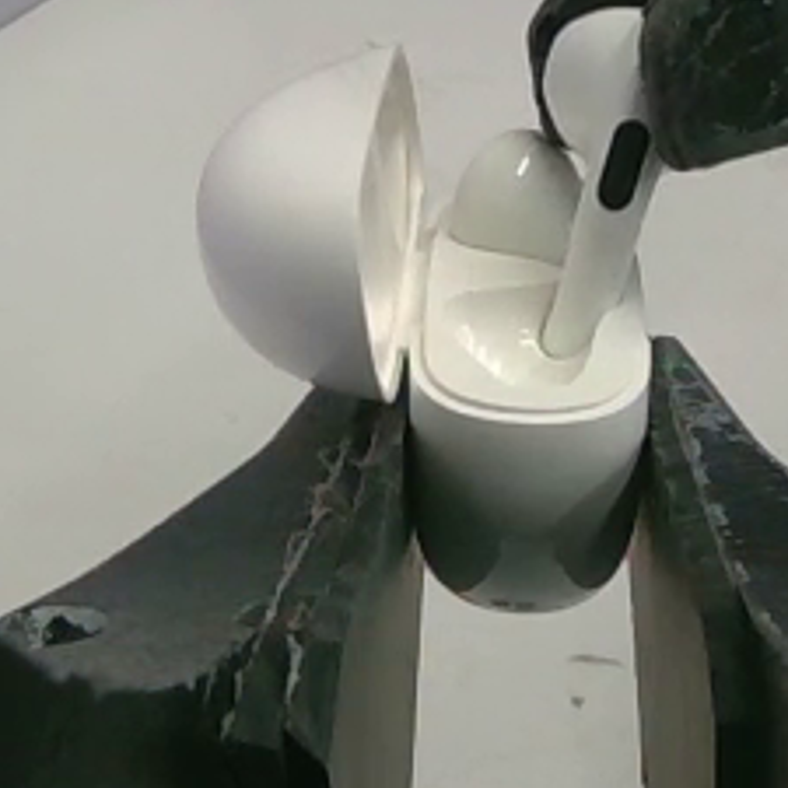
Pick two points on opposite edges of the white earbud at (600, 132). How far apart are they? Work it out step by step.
Real size ≈ 2.9 cm
Edges: (597, 328), (602, 12)
Size in the image = √((602 − 597)² + (328 − 12)²) = 316 px
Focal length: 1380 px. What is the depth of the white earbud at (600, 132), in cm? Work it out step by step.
Depth = focal length × real size ÷ size in the image = 1380 × 2.9 ÷ 316 = 12.7 cm
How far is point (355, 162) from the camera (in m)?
0.117
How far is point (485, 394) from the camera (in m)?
0.119
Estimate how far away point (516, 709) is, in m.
0.419
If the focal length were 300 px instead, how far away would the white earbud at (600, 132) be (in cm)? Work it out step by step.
Depth = focal length × real size ÷ size in the image = 300 × 2.9 ÷ 316 = 2.8 cm
